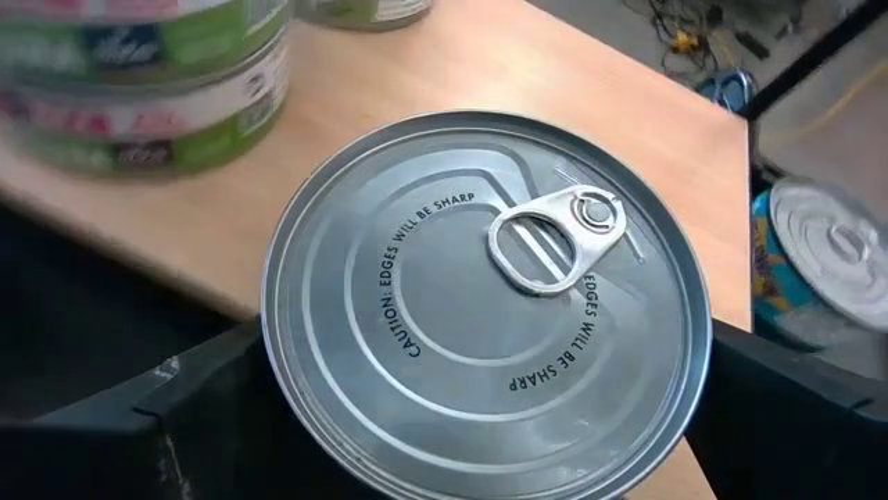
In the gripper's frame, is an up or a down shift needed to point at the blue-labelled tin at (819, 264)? down
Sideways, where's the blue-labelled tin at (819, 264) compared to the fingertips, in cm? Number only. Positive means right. +17.0
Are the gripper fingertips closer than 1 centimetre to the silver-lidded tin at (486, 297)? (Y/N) N.
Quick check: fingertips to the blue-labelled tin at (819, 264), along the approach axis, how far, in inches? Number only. 4.1
